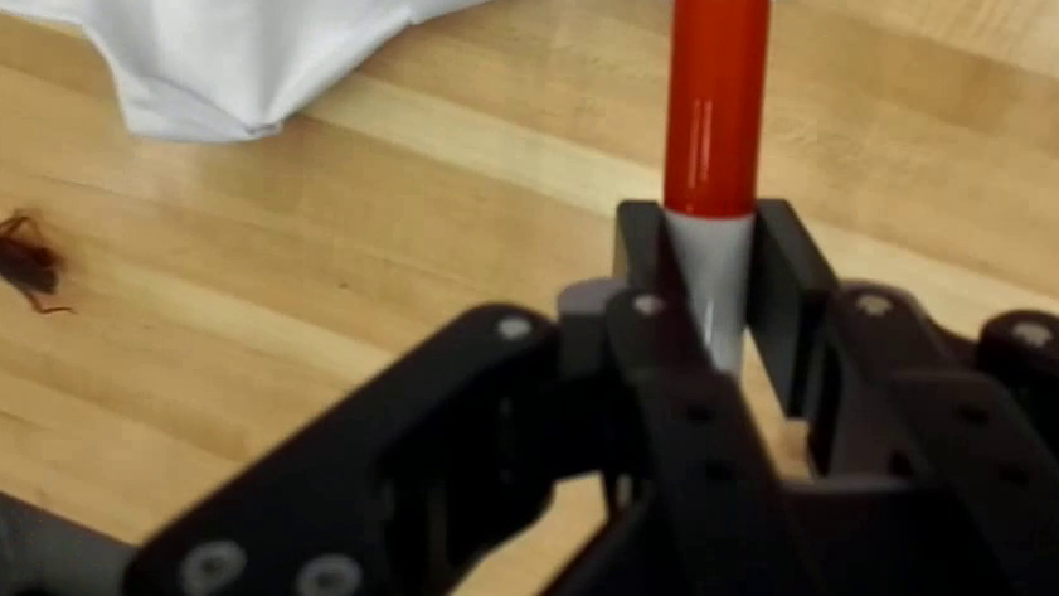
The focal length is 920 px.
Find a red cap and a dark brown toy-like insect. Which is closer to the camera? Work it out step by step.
Red cap: pixel (722, 5), depth ~ 15.1 cm
Dark brown toy-like insect: pixel (10, 257), depth ~ 44.4 cm
Depths: 15.1 < 44.4
Closer: red cap
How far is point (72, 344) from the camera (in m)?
0.47
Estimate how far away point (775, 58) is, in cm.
33.0
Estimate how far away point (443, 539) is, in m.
0.10
